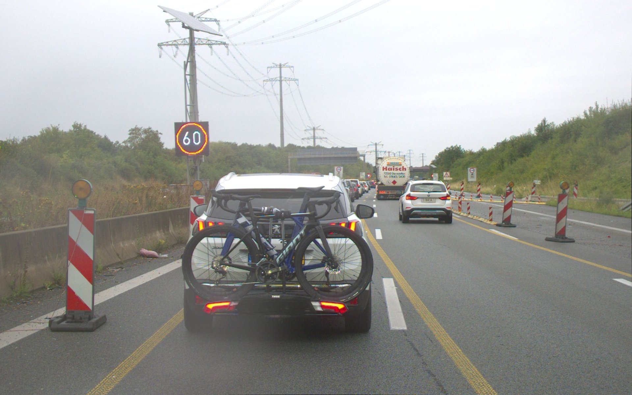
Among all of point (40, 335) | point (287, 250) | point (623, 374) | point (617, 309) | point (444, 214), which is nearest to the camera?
point (623, 374)

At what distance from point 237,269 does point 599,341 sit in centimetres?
353

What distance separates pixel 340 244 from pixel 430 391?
248 centimetres

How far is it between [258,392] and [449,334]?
256 centimetres

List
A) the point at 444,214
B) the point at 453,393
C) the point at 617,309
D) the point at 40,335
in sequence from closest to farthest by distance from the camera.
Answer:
the point at 453,393
the point at 40,335
the point at 617,309
the point at 444,214

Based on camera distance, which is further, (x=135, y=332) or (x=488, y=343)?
(x=135, y=332)

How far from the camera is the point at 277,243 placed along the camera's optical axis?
10026 millimetres

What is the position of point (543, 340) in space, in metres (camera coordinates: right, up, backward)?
(2.19, -1.40, -10.79)

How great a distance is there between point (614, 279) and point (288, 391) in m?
10.4

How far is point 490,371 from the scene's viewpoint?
29.6 feet

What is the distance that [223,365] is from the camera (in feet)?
30.4

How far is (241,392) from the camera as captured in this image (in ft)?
26.5

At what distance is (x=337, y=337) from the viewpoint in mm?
10239

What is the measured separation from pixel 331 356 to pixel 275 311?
629mm

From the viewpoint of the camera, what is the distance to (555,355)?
981 cm

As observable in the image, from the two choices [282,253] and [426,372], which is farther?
[282,253]

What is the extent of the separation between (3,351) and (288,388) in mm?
2868

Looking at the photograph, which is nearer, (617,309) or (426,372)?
(426,372)

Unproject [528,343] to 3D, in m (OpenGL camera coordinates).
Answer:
(2.00, -1.39, -10.49)

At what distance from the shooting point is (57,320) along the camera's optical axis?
11.7m

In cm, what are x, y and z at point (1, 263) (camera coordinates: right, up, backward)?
(-374, -83, -1351)

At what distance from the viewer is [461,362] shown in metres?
9.48

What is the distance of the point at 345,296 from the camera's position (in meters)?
10.1
